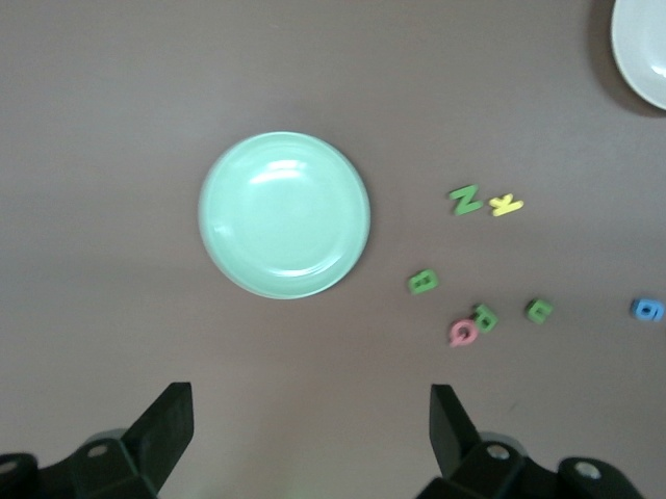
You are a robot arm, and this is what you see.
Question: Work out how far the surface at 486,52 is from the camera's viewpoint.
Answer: roughly 18 inches

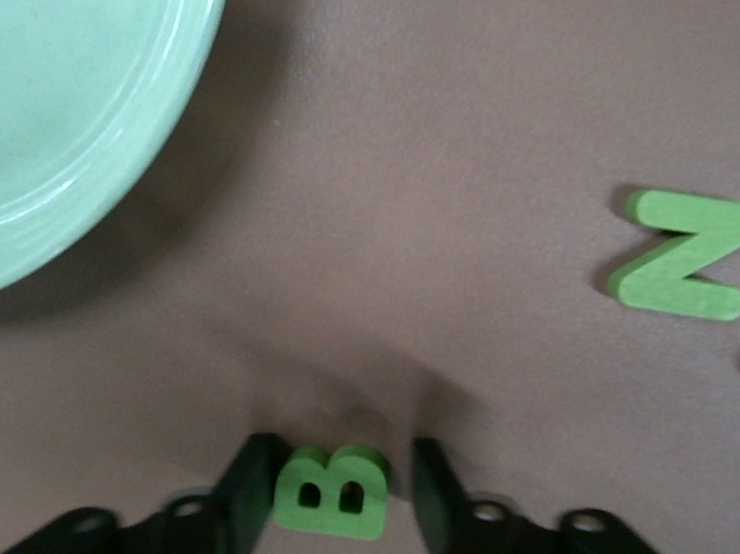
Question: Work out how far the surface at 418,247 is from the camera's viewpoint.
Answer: roughly 6 inches

